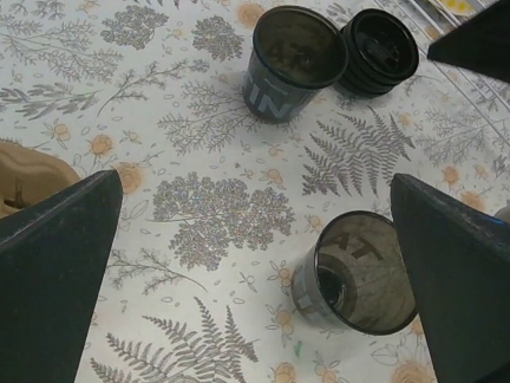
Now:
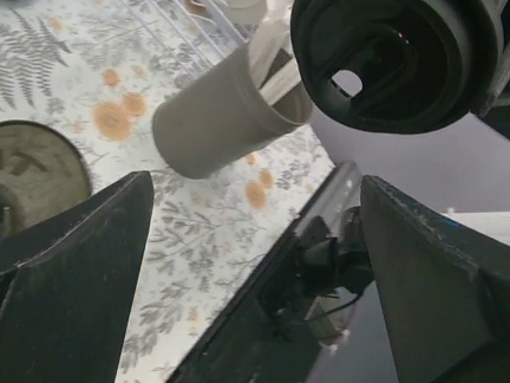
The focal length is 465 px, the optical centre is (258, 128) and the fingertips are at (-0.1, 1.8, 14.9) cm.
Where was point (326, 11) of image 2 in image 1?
out of view
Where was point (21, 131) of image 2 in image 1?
[366, 220]
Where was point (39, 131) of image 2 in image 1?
[382, 223]
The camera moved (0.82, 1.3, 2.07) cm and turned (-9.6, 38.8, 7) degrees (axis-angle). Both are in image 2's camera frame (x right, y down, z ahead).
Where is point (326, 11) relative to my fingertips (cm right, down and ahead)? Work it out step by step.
In image 1: out of view, so can't triangulate
Depth ≈ 18.8 cm
Right of the camera = (x − centre x) × depth / focal length = (326 − 258) × 18.8 / 465 = 2.7 cm
Down from the camera = (y − centre y) × depth / focal length = (11 − 128) × 18.8 / 465 = -4.7 cm
From the fingertips = (right, down, depth) − fingertips = (2.7, -4.7, 18.8) − (-0.1, 1.8, 14.9) = (2.8, -6.5, 3.9) cm
Between the fingers? no
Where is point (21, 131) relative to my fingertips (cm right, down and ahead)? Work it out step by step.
In image 1: (366, 220)
Lens distortion: small, but there's too little parallax to triangulate reliably
Depth ≈ 32.4 cm
Right of the camera ≈ -16.7 cm
Down from the camera ≈ 0.2 cm
From the fingertips = (right, down, depth) − fingertips = (-16.7, 0.2, 32.4) − (-0.1, 1.8, 14.9) = (-16.6, -1.6, 17.5) cm
Between the fingers? no
